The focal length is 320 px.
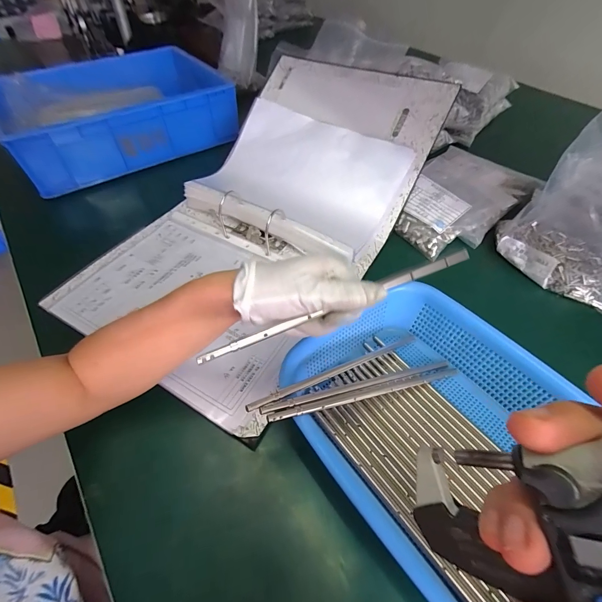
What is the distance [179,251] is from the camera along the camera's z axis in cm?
47.3

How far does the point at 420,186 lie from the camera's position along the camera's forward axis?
1.666 feet

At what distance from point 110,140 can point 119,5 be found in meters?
0.489

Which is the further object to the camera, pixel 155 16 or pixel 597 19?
pixel 597 19

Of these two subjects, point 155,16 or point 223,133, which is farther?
point 155,16

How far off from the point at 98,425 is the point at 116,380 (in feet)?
0.244

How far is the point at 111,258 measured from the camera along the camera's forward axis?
0.453 m

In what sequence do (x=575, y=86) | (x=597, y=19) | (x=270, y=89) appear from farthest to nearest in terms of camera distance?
(x=575, y=86) > (x=597, y=19) > (x=270, y=89)

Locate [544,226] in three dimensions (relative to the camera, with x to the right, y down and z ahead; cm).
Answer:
(36.0, -11.1, 46.9)

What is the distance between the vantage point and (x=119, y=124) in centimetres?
52.0

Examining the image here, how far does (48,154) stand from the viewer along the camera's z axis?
490 millimetres

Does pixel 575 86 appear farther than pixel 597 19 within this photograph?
Yes

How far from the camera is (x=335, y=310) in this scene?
23.5 cm

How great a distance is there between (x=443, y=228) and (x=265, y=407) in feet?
1.241

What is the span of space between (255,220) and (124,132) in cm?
28.7

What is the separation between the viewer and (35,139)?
1.529 feet

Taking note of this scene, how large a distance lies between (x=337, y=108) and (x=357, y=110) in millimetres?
38

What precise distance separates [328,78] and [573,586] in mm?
689

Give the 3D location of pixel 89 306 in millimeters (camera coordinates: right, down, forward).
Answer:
(-269, 7, 403)

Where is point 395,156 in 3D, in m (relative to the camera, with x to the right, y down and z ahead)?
(0.149, -0.227, 0.498)

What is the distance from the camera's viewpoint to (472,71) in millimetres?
650

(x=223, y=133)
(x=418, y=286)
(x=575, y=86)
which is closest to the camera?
(x=418, y=286)

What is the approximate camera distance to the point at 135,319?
0.885ft
